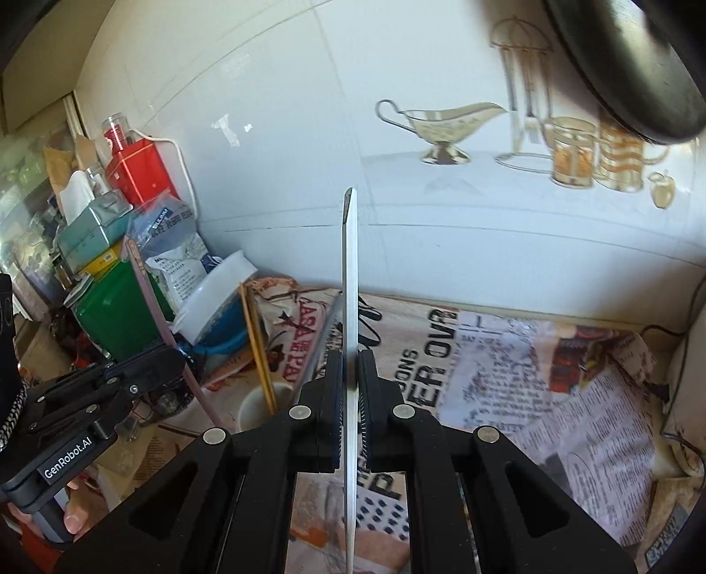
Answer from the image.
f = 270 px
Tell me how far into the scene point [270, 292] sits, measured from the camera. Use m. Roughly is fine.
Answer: 0.47
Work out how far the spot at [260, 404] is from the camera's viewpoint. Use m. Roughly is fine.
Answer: 0.30
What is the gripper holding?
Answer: a thin, flat metal strip, possibly a knife blade
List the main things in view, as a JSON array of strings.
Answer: ["black gripper", "thin metal strip", "newspaper-covered surface", "tiled wall with printed kitchenware", "dark pan", "chopsticks", "green container", "red container", "plastic bags", "second gripper", "cable"]
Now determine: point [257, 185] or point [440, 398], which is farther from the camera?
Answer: point [257, 185]
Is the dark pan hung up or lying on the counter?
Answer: The dark pan is hung up against the wall.
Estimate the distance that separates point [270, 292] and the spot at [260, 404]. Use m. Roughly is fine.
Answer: 0.22
